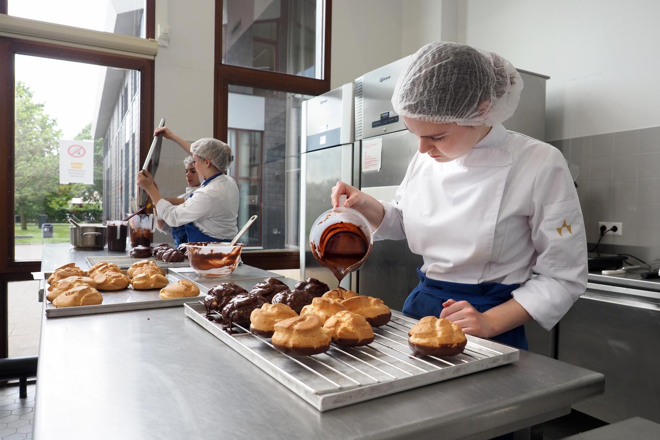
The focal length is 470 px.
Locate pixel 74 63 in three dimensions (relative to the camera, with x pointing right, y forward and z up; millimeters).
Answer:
(-2194, 4062, 1348)

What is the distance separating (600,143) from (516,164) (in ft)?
7.41

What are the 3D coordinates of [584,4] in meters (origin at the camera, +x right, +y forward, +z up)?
(1.83, 3.39, 1.55)

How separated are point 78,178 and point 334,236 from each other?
137 inches

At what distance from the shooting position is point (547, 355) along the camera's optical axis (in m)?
2.96

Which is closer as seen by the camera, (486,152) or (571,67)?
(486,152)

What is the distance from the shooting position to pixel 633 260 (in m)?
3.06

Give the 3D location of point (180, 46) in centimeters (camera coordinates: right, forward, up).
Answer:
(-139, 438, 160)

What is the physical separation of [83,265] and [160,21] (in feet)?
8.84

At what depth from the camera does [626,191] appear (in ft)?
10.3

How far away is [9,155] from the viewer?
12.7 ft

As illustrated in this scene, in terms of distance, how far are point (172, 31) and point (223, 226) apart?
82.8 inches

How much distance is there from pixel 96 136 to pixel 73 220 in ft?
4.04

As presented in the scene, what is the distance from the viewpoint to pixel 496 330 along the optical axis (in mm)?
1282

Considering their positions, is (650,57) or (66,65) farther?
(66,65)

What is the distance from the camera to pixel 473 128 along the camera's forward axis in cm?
149

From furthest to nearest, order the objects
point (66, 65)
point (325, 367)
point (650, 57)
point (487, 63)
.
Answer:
point (66, 65), point (650, 57), point (487, 63), point (325, 367)

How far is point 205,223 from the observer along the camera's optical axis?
3.36 m

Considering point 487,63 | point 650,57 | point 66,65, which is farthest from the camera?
point 66,65

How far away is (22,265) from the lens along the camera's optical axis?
392 centimetres

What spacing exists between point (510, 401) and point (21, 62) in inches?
177

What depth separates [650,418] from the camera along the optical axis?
8.05ft

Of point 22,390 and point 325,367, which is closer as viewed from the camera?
point 325,367
